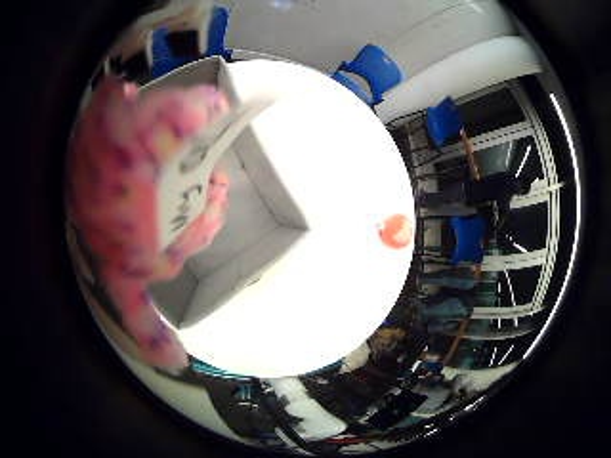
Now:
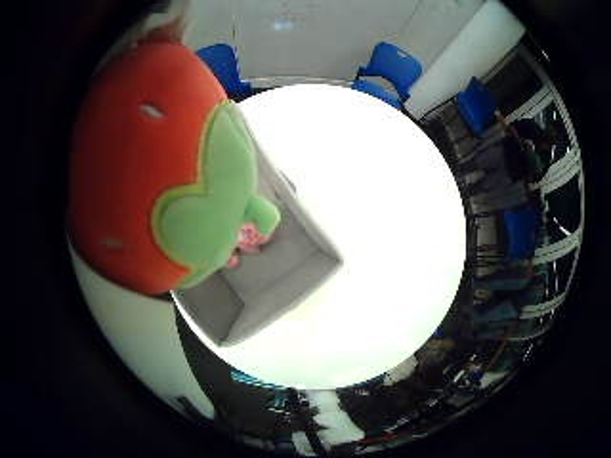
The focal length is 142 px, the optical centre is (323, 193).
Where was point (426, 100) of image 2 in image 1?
[397, 108]
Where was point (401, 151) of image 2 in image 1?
[367, 146]
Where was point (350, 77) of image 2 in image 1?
[331, 68]
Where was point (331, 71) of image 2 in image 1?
[314, 57]
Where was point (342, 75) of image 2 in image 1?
[324, 65]
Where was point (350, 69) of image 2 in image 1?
[333, 62]
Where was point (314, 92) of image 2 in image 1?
[296, 73]
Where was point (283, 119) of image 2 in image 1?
[260, 91]
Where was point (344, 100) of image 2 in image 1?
[323, 87]
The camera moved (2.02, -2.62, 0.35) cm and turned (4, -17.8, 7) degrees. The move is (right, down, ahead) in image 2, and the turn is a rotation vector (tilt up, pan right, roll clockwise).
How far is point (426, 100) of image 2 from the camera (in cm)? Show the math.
Match in image 1: (397, 108)
Lens distortion: too large to triangulate
Estimated depth ≈ 131.7 cm
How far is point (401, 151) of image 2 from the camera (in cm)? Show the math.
Match in image 1: (367, 146)
Lens distortion: too large to triangulate
Estimated depth ≈ 46.2 cm
